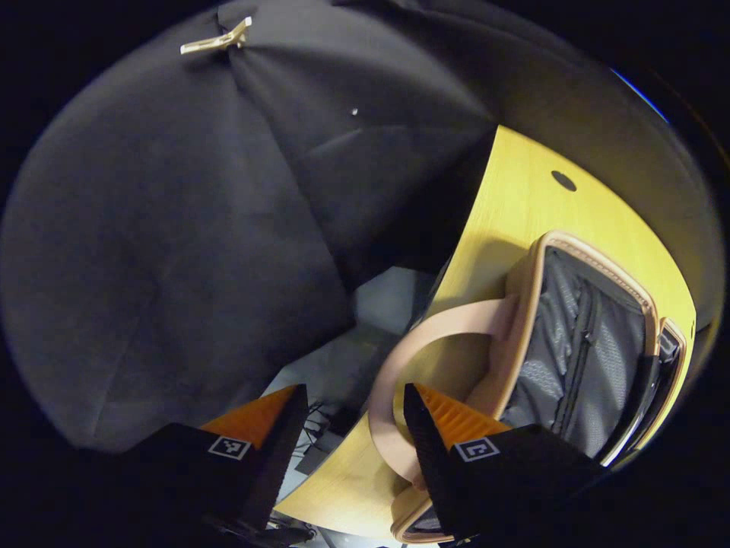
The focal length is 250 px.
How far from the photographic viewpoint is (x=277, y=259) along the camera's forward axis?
427 millimetres

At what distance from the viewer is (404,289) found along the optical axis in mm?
869

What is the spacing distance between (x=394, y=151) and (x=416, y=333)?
450 millimetres

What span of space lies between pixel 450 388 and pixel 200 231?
38.8 cm

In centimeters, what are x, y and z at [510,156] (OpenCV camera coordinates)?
(24.2, -22.4, 31.1)

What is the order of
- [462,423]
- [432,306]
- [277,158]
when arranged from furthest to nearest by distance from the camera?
[277,158] > [432,306] > [462,423]

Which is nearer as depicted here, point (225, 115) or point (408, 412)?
point (408, 412)

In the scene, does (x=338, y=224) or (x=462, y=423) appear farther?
(x=338, y=224)

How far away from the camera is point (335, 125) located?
0.361m

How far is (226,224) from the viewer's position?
331mm

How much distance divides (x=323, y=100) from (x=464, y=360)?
45.6 centimetres

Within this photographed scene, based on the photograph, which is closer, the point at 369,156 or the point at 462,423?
the point at 462,423

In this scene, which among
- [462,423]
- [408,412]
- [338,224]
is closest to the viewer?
[462,423]

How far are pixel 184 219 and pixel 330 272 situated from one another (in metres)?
0.332

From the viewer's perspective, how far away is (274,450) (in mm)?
65

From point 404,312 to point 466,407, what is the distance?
0.747 metres

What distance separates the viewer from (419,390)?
125 millimetres

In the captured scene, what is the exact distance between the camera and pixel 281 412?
0.098 metres

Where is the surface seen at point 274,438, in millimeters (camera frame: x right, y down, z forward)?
(-37, 76, 74)

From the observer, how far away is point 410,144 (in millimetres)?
446

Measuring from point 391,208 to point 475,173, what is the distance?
249 mm

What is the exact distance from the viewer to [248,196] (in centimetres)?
33.3

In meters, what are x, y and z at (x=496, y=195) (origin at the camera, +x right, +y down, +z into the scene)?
(0.163, -0.112, 0.262)
